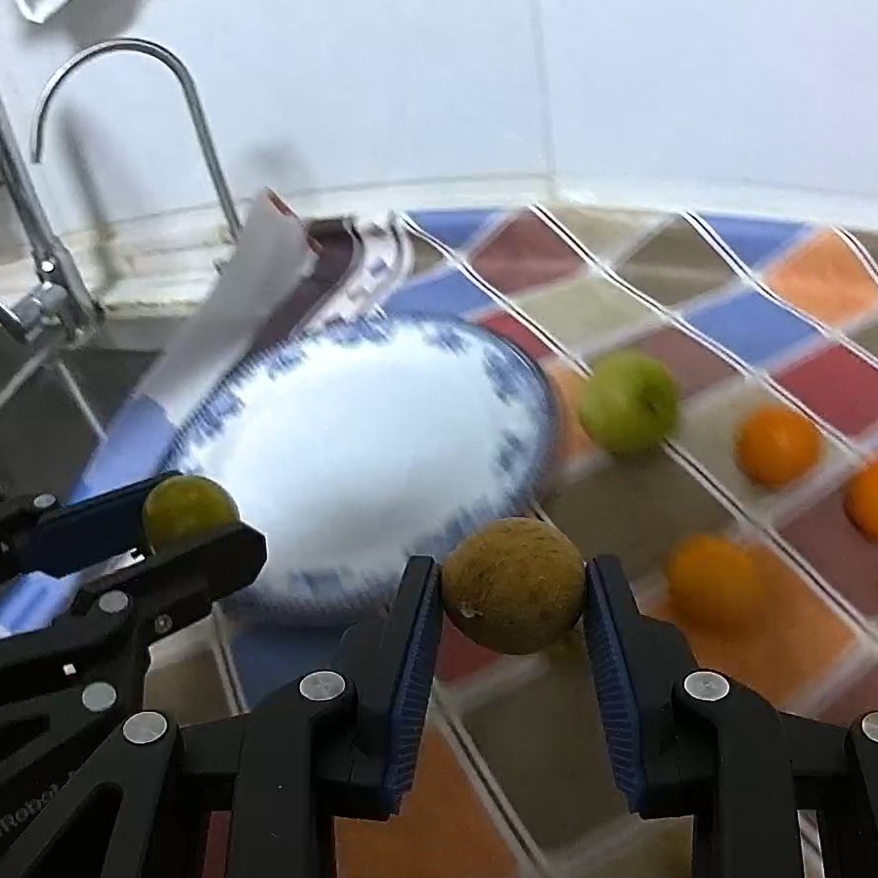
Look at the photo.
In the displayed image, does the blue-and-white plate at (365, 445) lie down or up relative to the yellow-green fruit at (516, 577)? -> up
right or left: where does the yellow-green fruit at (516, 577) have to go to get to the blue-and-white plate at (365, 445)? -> left
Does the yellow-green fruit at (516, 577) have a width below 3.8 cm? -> yes
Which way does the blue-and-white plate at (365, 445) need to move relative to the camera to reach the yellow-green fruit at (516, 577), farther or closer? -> closer
